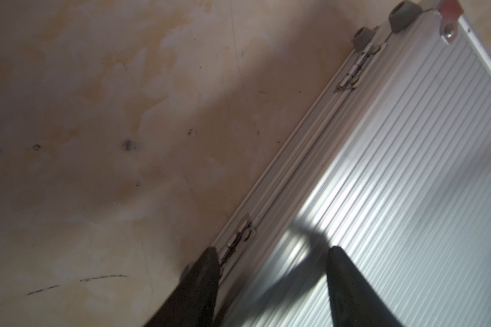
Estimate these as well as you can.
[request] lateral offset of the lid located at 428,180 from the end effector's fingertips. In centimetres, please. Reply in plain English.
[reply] The sideways correction needed to align the end effector with the lid located at 428,180 is 7.6 centimetres to the right.
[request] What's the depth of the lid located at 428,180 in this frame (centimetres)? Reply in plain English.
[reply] From where the picture was taken, the lid located at 428,180 is about 10.3 centimetres away.
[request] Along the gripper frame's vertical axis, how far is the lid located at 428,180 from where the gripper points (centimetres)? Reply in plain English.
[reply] Viewed through the wrist-mounted camera, the lid located at 428,180 is displaced vertically from the gripper's boresight by 2.4 centimetres up.
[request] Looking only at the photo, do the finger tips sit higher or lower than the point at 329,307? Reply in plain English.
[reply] In the photo, the finger tips appear higher than the point at 329,307.
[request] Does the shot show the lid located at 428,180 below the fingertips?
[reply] No.
